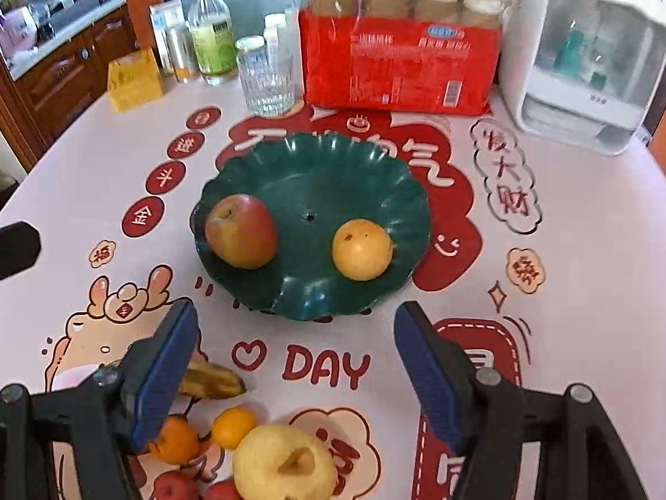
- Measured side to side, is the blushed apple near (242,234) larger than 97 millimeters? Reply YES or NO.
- NO
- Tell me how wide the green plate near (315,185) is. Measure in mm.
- I'd put it at 235 millimeters.
